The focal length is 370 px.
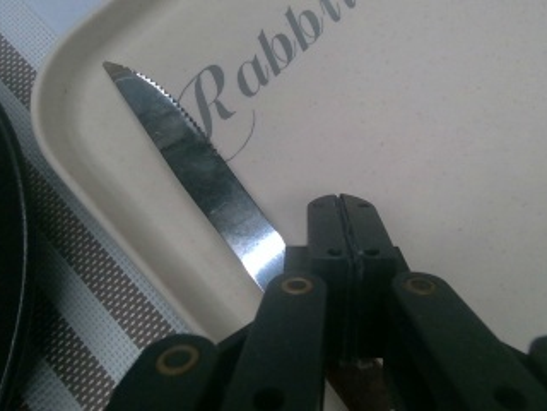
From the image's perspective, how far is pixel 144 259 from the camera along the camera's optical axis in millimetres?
108

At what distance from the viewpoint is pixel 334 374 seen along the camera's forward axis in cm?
8.4

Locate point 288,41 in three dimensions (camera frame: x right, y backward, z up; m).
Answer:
(0.005, -0.131, 0.058)

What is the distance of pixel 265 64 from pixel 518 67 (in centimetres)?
8.6

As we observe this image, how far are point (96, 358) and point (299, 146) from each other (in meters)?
0.091

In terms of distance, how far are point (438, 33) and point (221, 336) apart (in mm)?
122

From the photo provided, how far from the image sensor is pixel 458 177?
0.112 meters

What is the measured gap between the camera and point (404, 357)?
0.211 ft

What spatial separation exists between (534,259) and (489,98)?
0.053m

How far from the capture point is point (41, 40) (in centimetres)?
14.7

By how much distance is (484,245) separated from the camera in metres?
0.107

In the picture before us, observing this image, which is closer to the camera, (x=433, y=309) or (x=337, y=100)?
(x=433, y=309)

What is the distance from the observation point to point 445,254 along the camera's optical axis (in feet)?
0.353

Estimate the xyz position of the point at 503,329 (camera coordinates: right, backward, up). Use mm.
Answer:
(66, -101, -35)

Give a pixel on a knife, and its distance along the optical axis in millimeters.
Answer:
(192, 168), 123 millimeters

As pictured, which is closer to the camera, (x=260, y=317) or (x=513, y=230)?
(x=260, y=317)

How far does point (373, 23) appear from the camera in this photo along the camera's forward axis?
12.9 cm

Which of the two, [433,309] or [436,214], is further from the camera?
[436,214]
